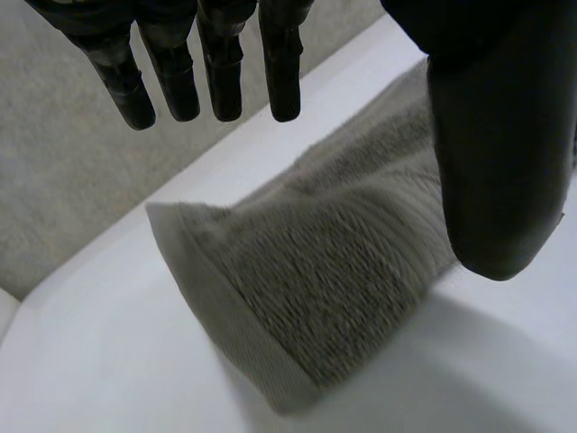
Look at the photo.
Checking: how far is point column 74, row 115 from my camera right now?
53.3 cm
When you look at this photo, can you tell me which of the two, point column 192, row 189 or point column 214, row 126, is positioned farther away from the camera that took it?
point column 214, row 126
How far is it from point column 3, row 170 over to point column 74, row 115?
12.6 cm
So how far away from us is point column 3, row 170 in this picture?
51.1 cm
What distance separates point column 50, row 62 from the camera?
50.5 cm
